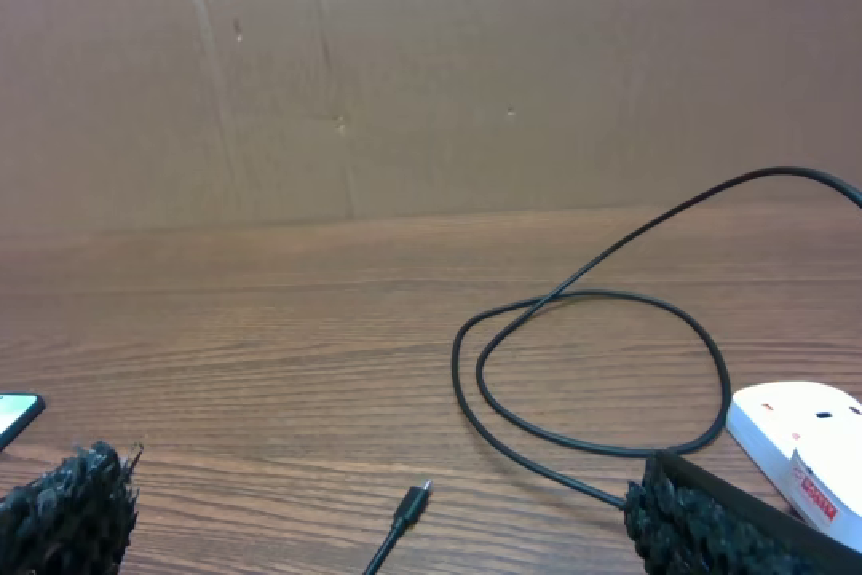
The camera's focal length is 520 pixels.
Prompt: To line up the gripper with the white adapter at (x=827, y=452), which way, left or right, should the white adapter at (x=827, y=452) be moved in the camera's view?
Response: Left.

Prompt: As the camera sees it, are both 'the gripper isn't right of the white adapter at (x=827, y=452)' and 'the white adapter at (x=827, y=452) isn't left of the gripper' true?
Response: Yes.

